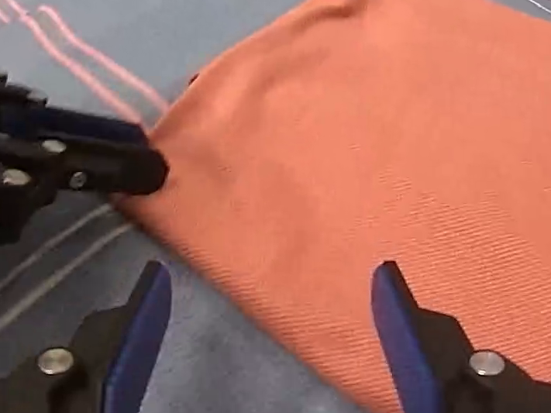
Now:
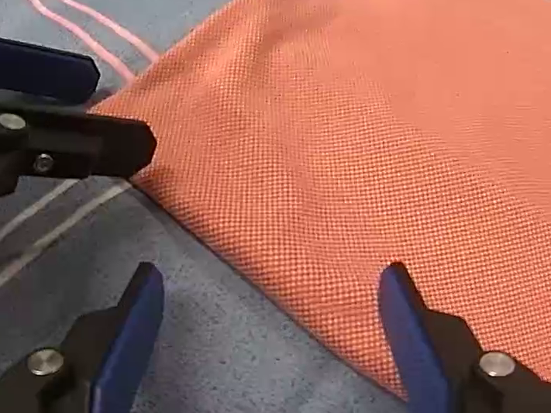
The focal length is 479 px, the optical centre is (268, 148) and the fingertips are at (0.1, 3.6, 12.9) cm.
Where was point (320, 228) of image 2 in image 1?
[313, 260]
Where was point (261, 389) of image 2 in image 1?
[254, 409]
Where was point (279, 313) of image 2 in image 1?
[272, 341]
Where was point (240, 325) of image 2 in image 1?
[236, 349]
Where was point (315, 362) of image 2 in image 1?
[304, 386]
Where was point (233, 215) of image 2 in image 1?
[232, 249]
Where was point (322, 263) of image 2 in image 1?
[315, 293]
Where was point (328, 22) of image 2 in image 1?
[325, 59]
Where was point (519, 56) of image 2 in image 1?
[515, 83]
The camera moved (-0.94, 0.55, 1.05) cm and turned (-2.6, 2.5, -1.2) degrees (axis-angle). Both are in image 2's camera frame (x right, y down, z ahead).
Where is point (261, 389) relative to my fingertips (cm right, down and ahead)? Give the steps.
In image 1: (254, 409)
Lens distortion: significant, but it mostly cancels in the depth
With the camera's turn undone = (254, 409) rotated by (2.6, -2.5, 1.2) degrees = (228, 382)
Disparity in x = 228 − 261 = -33 px
Pixels from centre = 228 − 268 = -40 px
Depth = (focal length × move right − pixels from centre × move ahead) ÷ disparity = (479 × (-0.94) − (-40) × 1.05) ÷ (-33) = (-450.26 − (-42)) ÷ (-33) = -408.26 ÷ (-33) = 12.4 cm
Right of the camera ≈ -0.2 cm
Down from the camera ≈ 6.9 cm
Offset = (right, down, depth) − fingertips = (-0.2, 6.9, 12.4) − (0.1, 3.6, 12.9) = (-0.3, 3.3, -0.5) cm
Is that point where the fingertips would close? no
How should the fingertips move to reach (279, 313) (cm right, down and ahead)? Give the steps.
In image 1: (272, 341)
Lens distortion: significant, but it mostly cancels in the depth
With the camera's turn undone = (272, 341) rotated by (2.6, -2.5, 1.2) degrees = (247, 316)
Disparity in x = 247 − 279 = -32 px
Pixels from centre = 247 − 268 = -21 px
Depth = (focal length × move right − pixels from centre × move ahead) ÷ disparity = (479 × (-0.94) − (-21) × 1.05) ÷ (-32) = (-450.26 − (-22.05)) ÷ (-32) = -428.21 ÷ (-32) = 13.4 cm
Right of the camera ≈ 0.3 cm
Down from the camera ≈ 4.8 cm
Offset = (right, down, depth) − fingertips = (0.3, 4.8, 13.4) − (0.1, 3.6, 12.9) = (0.2, 1.2, 0.5) cm
Is that point where the fingertips would close? maybe
